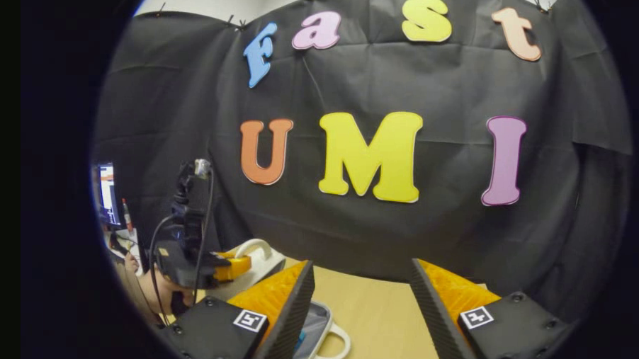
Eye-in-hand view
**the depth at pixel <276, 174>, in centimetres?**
98.0

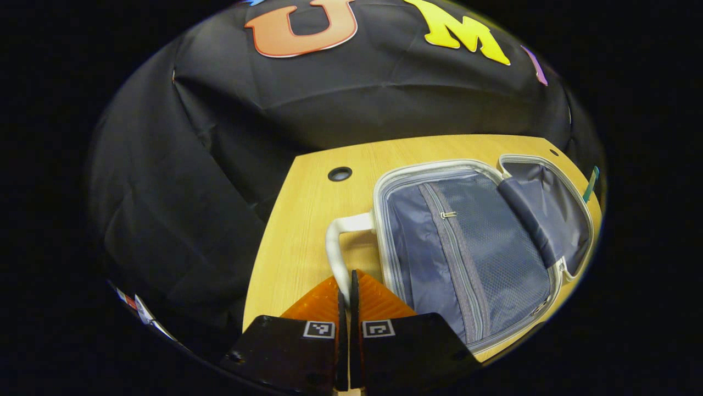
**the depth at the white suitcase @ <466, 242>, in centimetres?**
15.2

